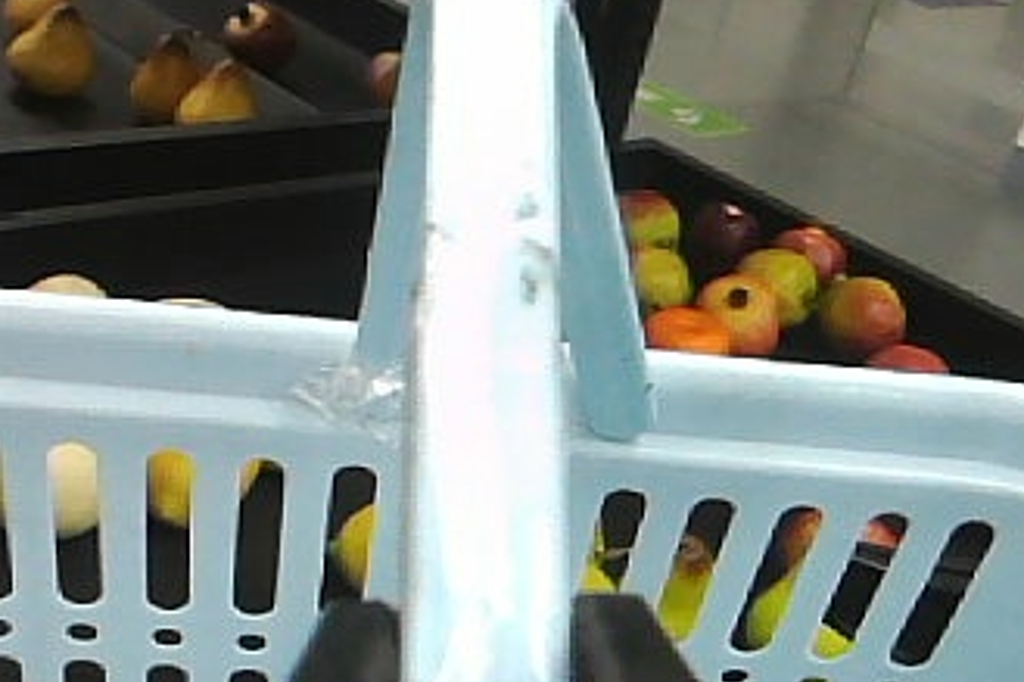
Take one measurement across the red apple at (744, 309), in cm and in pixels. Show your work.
True size ≈ 7.1 cm
Endpoints: (721, 277), (773, 348)
Apparent size = √((773 - 721)² + (348 - 277)²) = 88 px
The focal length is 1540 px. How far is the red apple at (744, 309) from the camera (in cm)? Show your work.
Depth = focal length × true size / apparent size = 1540 × 7.1 / 88 = 124.2 cm
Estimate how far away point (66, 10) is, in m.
1.445
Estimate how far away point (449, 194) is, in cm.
15.6
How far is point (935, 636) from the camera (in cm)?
34.3
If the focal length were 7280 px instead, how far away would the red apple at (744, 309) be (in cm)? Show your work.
Depth = focal length × true size / apparent size = 7280 × 7.1 / 88 = 587.4 cm
